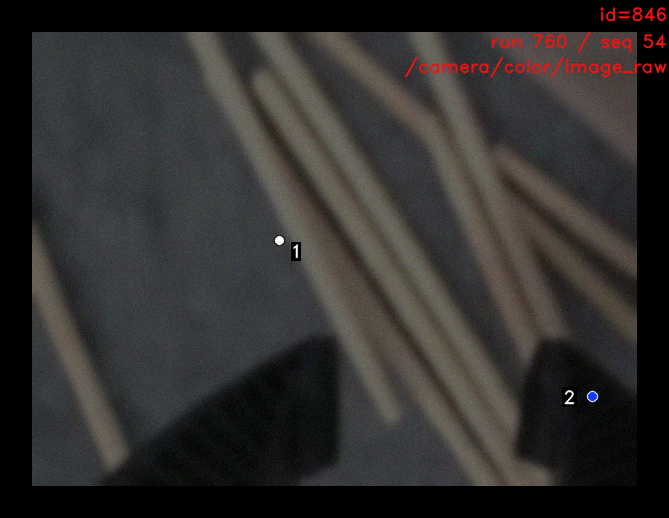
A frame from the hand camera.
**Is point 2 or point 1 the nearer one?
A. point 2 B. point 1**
A

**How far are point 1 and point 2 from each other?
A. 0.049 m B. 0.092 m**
B

